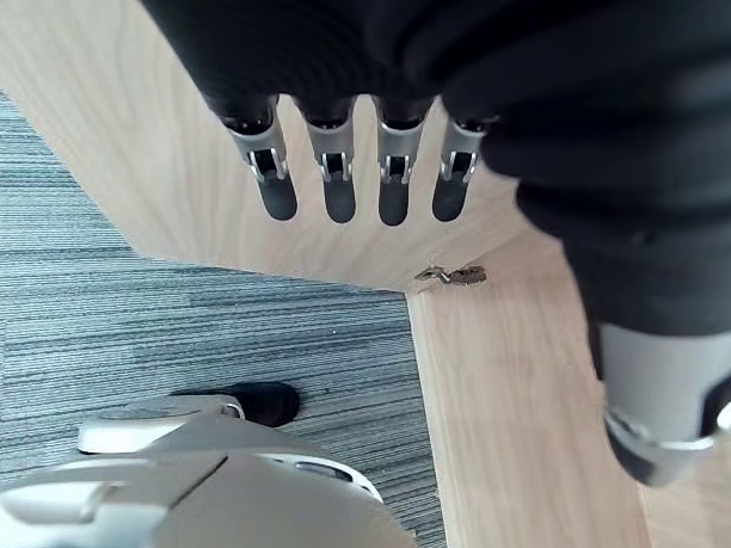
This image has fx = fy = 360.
camera-nearest of the surface at (661, 500) and the surface at (272, 165)	surface at (272, 165)
sensor-to-surface at (399, 441) distance (cm)	60
nearer the camera, the surface at (263, 444) or the surface at (249, 379)	surface at (263, 444)
